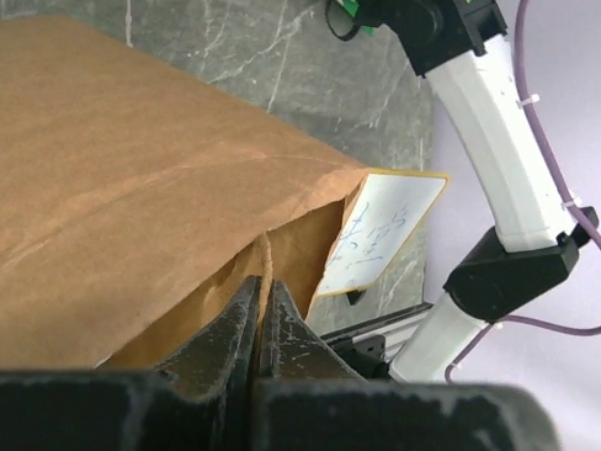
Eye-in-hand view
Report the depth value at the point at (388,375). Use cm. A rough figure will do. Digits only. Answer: 66
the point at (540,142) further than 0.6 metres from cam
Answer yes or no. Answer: no
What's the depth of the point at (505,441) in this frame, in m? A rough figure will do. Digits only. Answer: 0.03
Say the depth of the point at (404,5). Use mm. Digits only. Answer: 384
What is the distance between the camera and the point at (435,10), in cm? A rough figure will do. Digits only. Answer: 37
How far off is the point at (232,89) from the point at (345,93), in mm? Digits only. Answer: 209
